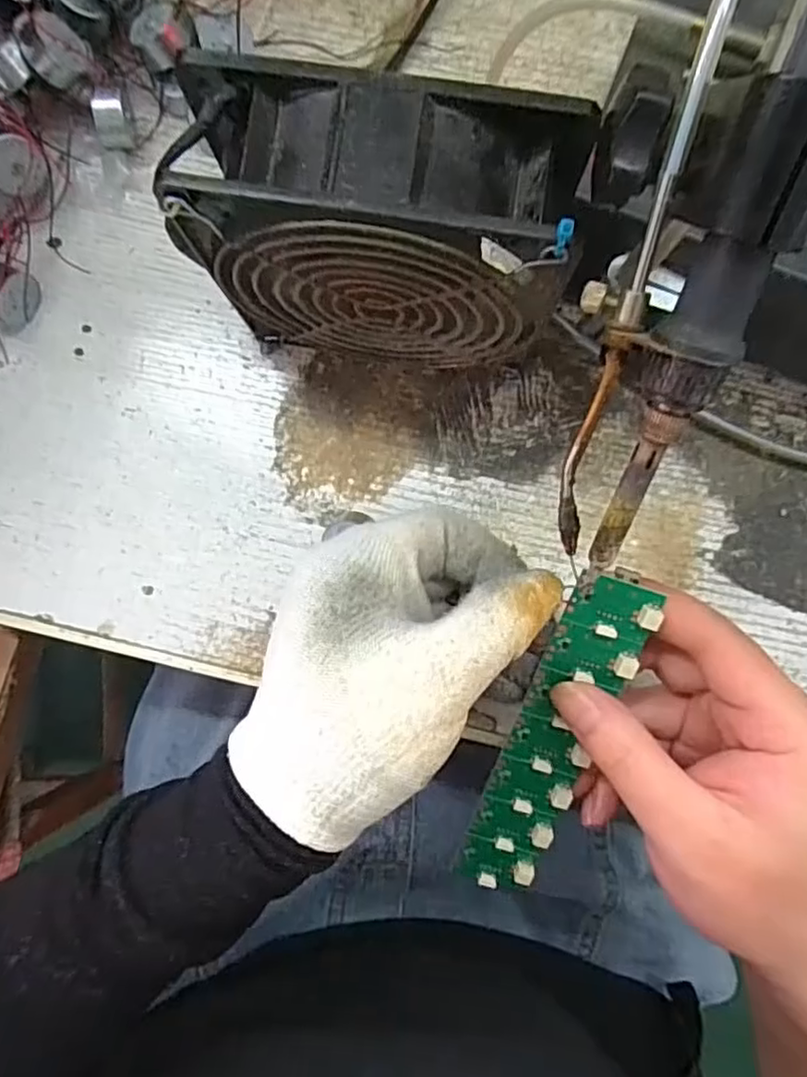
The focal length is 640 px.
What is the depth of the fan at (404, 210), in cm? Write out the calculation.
Endpoints: (151, 185), (578, 249)
Actual span ~ 15.7 cm
Span in pixels = sqrt((578 - 151)**2 + (249 - 185)**2) = 432 px
Distance from the camera = focal length * actual span / span in pixels = 640 * 15.7 / 432 = 23.3 cm
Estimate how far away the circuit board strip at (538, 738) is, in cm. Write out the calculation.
Endpoints: (632, 576), (482, 887)
Actual span ~ 12.8 cm
Span in pixels = sqrt((632 - 482)**2 + (887 - 576)**2) = 345 px
Distance from the camera = focal length * actual span / span in pixels = 640 * 12.8 / 345 = 23.7 cm
